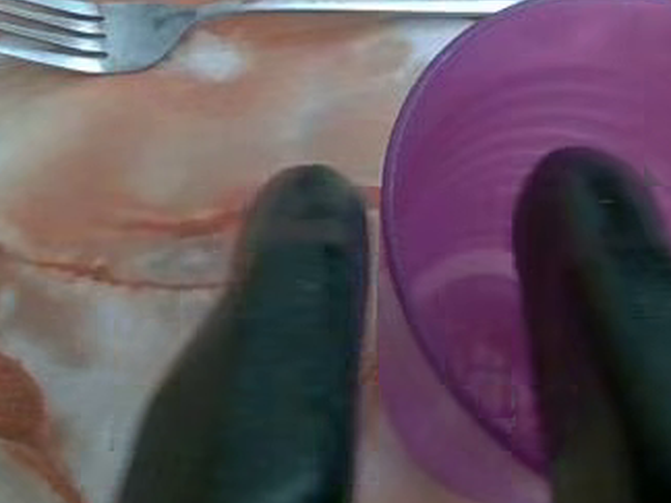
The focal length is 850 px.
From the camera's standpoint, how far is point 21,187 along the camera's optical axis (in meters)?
0.191

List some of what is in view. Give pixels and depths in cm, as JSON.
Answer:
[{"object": "fork", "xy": [133, 25], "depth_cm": 21.4}]

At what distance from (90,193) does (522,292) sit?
0.120m

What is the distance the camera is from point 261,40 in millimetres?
218

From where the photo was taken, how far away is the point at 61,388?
0.562ft

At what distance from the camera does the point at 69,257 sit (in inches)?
7.24

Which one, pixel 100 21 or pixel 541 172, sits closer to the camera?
pixel 541 172

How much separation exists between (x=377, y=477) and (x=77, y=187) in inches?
3.58

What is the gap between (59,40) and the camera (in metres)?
0.209

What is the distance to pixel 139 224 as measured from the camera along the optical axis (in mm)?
189

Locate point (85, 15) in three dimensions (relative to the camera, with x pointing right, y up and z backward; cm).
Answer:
(-6.3, 6.0, -21.3)

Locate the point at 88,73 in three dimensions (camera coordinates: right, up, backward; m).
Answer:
(-0.060, 0.044, -0.206)

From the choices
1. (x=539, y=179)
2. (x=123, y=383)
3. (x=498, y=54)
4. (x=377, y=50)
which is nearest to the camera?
(x=539, y=179)

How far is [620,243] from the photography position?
3.16 inches

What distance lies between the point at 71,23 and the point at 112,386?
0.313ft

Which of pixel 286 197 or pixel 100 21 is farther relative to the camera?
pixel 100 21

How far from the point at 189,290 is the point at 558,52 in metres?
0.094

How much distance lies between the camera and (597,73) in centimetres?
13.1
